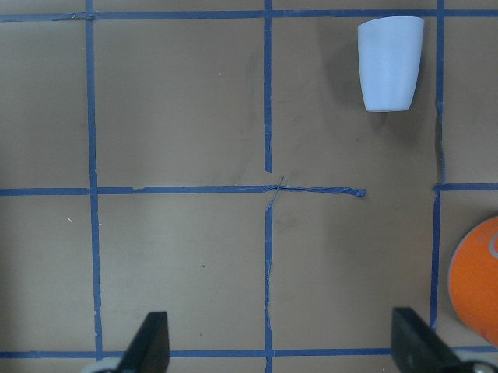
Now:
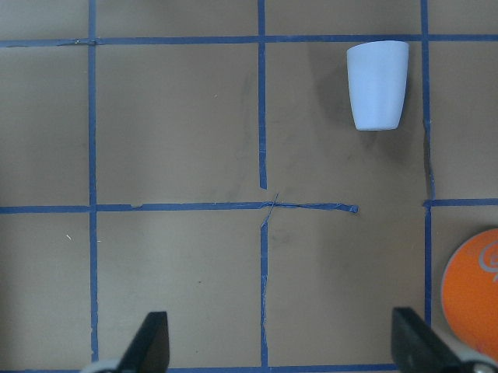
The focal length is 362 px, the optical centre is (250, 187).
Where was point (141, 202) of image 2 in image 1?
[143, 185]
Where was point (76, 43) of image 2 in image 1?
[73, 17]
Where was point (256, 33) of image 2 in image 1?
[262, 8]
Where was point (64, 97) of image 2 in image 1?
[62, 75]
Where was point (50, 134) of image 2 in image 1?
[48, 114]
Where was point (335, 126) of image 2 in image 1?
[344, 107]
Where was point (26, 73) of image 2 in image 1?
[22, 50]
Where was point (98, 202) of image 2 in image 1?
[99, 184]
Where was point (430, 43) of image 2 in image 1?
[446, 18]
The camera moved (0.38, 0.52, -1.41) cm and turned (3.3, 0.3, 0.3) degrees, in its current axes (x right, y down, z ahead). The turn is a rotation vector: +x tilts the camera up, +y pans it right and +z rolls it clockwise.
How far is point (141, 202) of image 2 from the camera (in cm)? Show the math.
Match in image 1: (143, 185)
Lens distortion: small
Corrected for the turn = (143, 185) rotated by (-3.3, -0.3, -0.3) degrees = (141, 206)
Disparity in y = 206 − 202 = 4 px, too small to triangulate
Depth by eye ≈ 51.6 cm
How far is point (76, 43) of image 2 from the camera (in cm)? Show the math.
Match in image 1: (73, 17)
Lens distortion: small
Corrected for the turn = (73, 17) rotated by (-3.3, -0.3, -0.3) degrees = (74, 42)
Disparity in x = 74 − 76 = -2 px, too small to triangulate
Depth by eye ≈ 51.0 cm
